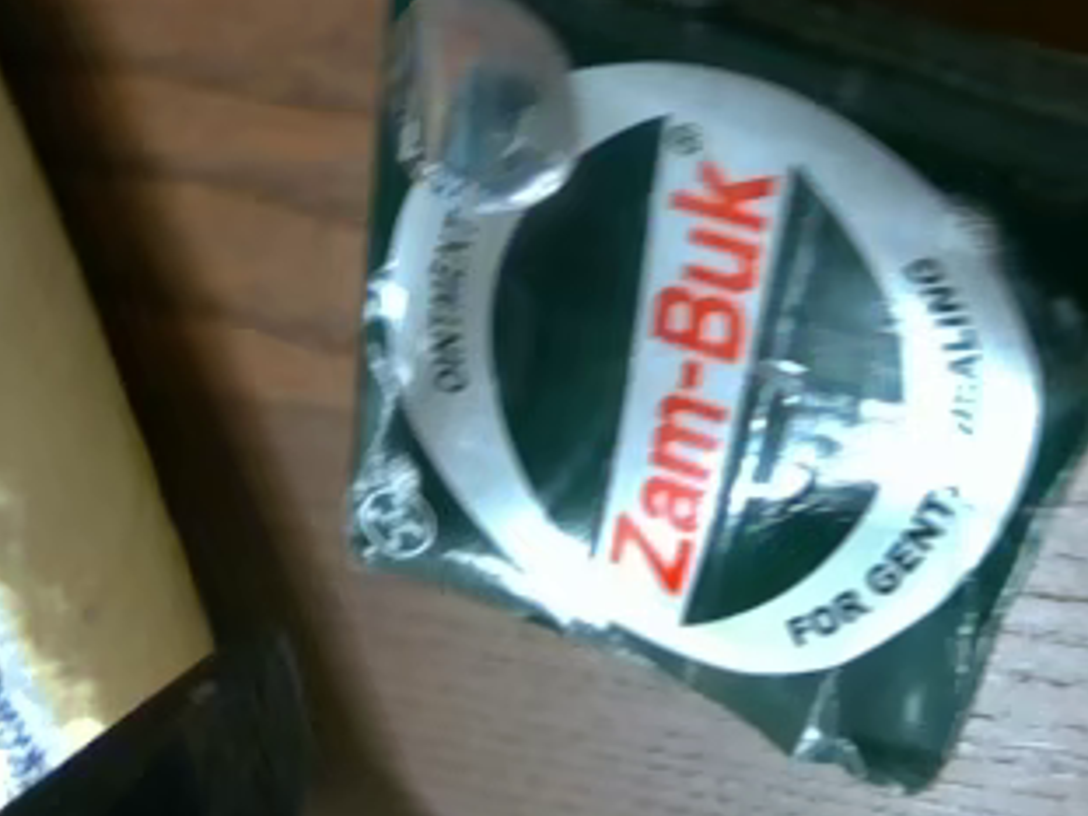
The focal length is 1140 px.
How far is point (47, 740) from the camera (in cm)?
12.9
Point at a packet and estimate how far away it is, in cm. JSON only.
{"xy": [778, 218], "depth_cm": 8.0}
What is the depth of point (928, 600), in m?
0.088
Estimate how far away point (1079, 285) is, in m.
0.076
